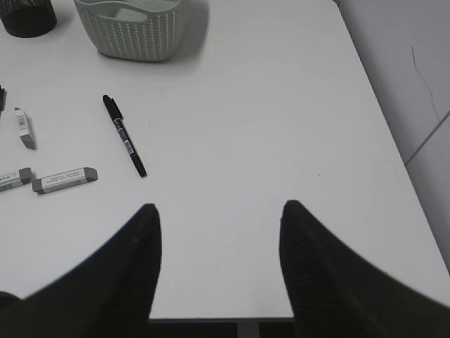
In this wrist-cam shot, is the eraser at column 57, row 182 on the left or the right side of the fingers? Answer: left
Whether the black pen at column 110, row 103 is to the gripper's right. (Y/N) Answer: N
What's the camera depth reading for the black pen at column 110, row 103, in cm? A rough figure will do. Answer: About 45 cm.
